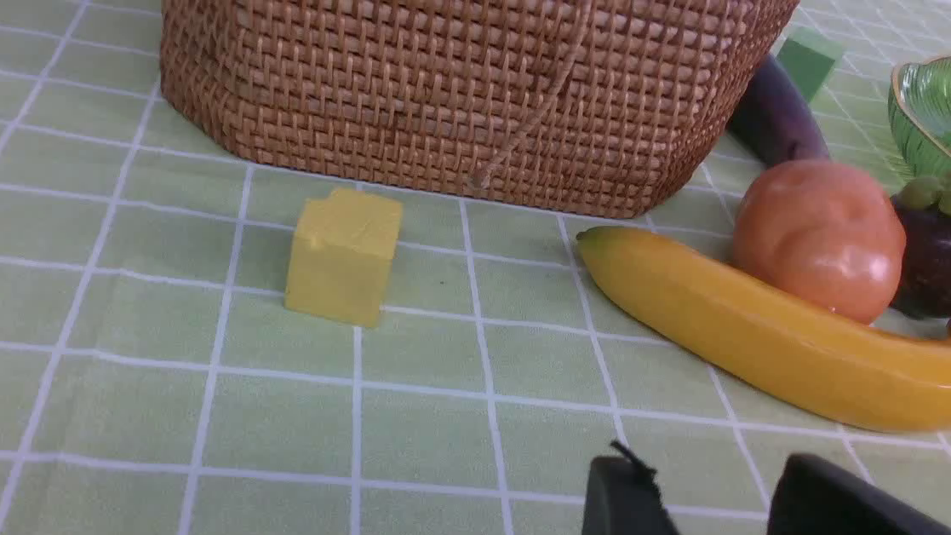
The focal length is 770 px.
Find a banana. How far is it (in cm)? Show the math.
Pixel: (764, 340)
Opposite edges: (746, 382), (779, 291)
Size in pixels = sqrt((779 - 746)**2 + (382 - 291)**2) = 97 px
Physical size ~ 3.8 cm
Distance from the camera = focal length * physical size / size in pixels = 770 * 3.8 / 97 = 30.2 cm
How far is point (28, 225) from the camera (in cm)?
28.0
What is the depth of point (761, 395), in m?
0.318
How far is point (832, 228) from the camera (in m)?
0.313
